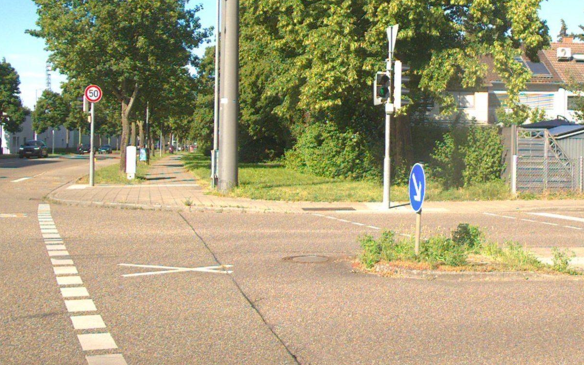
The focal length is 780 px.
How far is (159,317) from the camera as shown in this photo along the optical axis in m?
7.10

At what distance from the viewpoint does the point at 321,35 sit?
68.9 ft

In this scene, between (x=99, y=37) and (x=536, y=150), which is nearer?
(x=536, y=150)

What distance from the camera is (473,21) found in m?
21.3

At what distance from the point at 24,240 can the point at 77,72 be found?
3180cm

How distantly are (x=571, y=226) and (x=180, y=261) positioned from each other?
8340 mm

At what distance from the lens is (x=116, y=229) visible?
45.9 ft

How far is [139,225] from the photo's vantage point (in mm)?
14732

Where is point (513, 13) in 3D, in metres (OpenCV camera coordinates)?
(5.99, -4.38, 20.67)

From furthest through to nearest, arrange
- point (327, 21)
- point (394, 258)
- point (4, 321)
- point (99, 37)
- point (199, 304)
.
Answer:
point (99, 37) → point (327, 21) → point (394, 258) → point (199, 304) → point (4, 321)

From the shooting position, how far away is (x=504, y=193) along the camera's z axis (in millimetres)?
20912

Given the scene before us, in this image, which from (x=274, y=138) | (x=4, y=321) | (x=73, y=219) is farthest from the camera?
(x=274, y=138)

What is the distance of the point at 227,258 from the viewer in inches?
421

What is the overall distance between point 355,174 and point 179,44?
43.3 ft

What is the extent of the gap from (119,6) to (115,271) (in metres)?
28.8

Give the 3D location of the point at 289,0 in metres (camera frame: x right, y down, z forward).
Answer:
(-0.08, -5.03, 22.62)

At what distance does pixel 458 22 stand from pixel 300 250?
1268cm

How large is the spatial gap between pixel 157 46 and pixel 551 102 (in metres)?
23.4

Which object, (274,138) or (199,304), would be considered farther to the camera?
(274,138)

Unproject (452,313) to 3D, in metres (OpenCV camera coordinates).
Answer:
(1.48, 1.16, 7.17)

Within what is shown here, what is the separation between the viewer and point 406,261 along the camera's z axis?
9.52m

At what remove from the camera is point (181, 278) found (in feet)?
30.0

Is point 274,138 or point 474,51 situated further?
point 274,138
